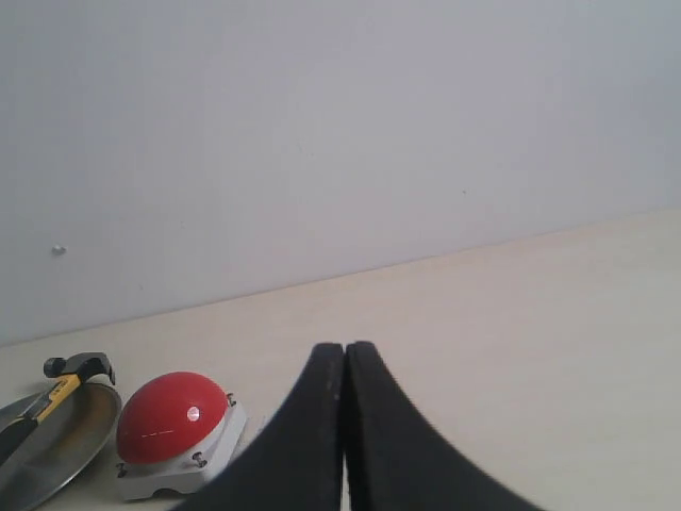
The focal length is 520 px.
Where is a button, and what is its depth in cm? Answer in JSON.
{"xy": [171, 416], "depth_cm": 40.3}
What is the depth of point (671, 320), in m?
0.46
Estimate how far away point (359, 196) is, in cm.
66.5
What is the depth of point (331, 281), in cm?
70.0
